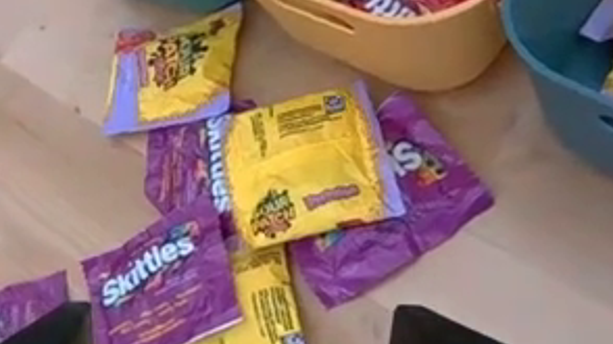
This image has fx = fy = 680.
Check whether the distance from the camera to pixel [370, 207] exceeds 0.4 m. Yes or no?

No

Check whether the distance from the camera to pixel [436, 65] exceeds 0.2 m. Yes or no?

Yes

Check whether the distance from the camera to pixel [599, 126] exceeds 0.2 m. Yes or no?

Yes

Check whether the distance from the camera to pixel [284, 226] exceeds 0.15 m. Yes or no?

Yes

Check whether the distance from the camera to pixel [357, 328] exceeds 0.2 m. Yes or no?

Yes

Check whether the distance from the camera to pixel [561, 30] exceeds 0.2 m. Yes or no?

Yes

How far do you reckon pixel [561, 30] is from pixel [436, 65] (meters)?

0.049 m

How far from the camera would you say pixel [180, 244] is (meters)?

0.328 m

